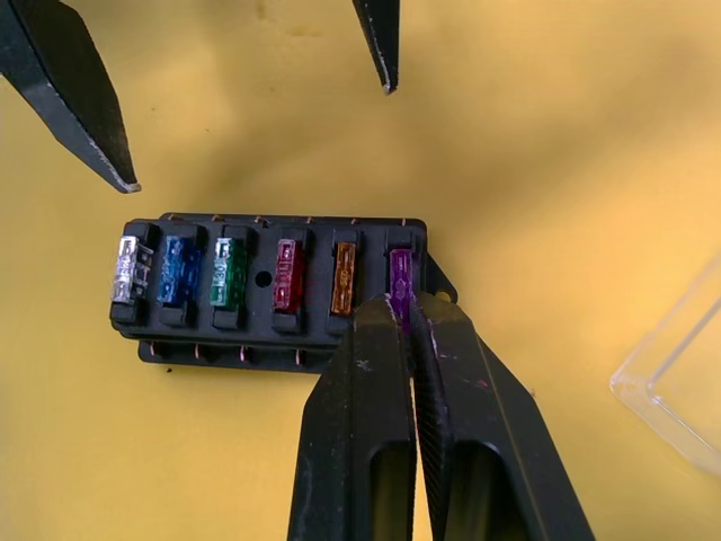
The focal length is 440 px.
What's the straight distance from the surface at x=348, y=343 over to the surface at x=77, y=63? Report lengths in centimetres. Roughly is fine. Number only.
11
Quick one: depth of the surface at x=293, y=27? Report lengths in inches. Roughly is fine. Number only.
7
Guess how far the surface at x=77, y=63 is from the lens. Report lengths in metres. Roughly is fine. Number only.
0.12
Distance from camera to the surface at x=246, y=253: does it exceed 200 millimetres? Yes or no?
no
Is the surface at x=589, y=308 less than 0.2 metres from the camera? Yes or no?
yes
